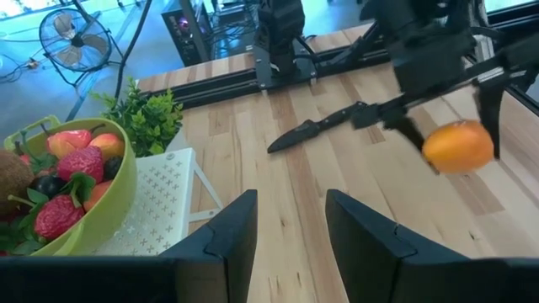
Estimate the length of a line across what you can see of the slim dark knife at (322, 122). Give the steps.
Real span: about 19.8 cm
Edges: (267, 150), (362, 102)
Span in the image = sqrt((362 - 267)^2 + (150 - 102)^2) = 106 px
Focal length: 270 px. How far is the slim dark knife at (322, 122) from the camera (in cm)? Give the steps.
Distance from the camera = focal length * real span / span in the image = 270 * 19.8 / 106 = 50.4 cm
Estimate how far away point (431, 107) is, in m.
0.476
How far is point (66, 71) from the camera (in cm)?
284.9
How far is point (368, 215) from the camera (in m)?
0.081
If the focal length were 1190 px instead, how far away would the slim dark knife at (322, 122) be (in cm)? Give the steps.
Distance from the camera = focal length * real span / span in the image = 1190 * 19.8 / 106 = 222.3 cm
